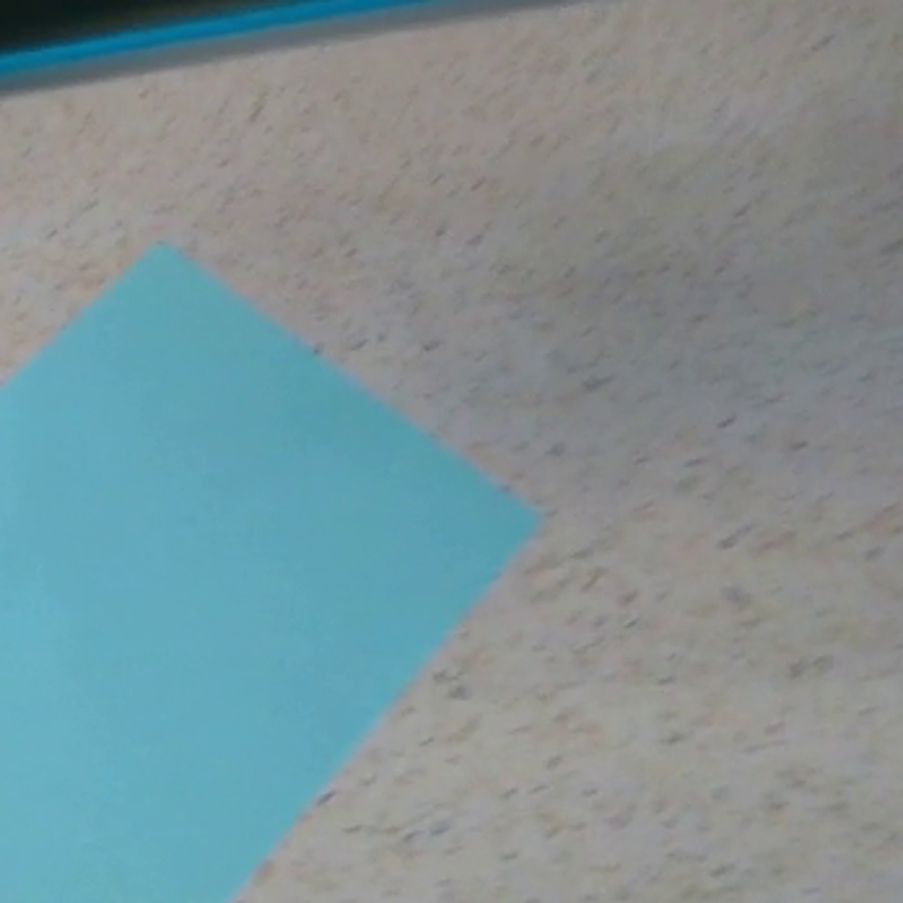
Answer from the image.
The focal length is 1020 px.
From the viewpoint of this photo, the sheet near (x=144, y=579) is 32.6 centimeters away.
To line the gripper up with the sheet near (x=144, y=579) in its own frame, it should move 9.1 centimeters left and 14.8 centimeters down.
